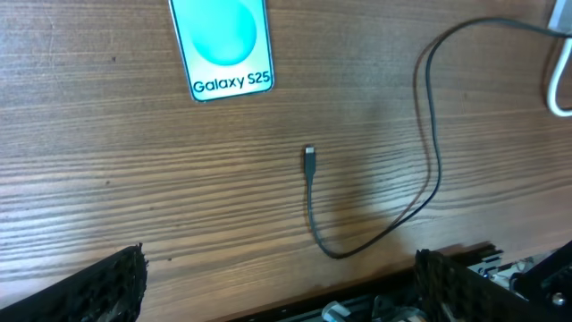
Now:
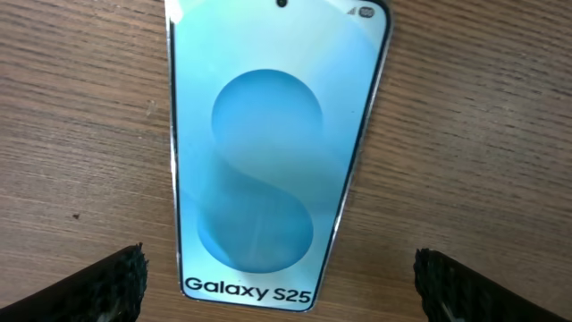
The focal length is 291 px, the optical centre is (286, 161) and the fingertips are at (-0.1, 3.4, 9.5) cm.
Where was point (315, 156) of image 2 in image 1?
out of view
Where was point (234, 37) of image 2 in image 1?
out of view
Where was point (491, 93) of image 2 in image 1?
out of view
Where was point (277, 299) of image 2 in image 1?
[251, 83]
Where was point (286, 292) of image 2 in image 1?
[254, 75]
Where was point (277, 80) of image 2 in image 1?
out of view
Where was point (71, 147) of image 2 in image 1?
[103, 3]
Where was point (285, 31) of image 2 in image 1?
out of view
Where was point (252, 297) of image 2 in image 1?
[236, 87]
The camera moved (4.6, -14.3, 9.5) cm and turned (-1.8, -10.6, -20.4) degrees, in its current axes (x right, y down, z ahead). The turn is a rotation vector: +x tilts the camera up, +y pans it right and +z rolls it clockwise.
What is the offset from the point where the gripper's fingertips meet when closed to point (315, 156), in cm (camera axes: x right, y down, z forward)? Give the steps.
Match in image 1: out of view, so can't triangulate
Depth ≈ 11.2 cm
Right of the camera = (x - centre x) × depth / focal length = (315 - 286) × 11.2 / 291 = 1.1 cm
Down from the camera = (y - centre y) × depth / focal length = (156 - 161) × 11.2 / 291 = -0.2 cm
From the fingertips = (right, down, depth) - fingertips = (1.1, -0.2, 11.2) - (-0.1, 3.4, 9.5) = (1.2, -3.6, 1.7) cm
Is that point where the fingertips would close? no
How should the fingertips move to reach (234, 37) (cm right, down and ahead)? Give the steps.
Match in image 1: out of view, so can't triangulate
Depth ≈ 9.3 cm
Right of the camera = (x - centre x) × depth / focal length = (234 - 286) × 9.3 / 291 = -1.7 cm
Down from the camera = (y - centre y) × depth / focal length = (37 - 161) × 9.3 / 291 = -4.0 cm
From the fingertips = (right, down, depth) - fingertips = (-1.7, -4.0, 9.3) - (-0.1, 3.4, 9.5) = (-1.6, -7.4, -0.2) cm
Is that point where the fingertips would close? no
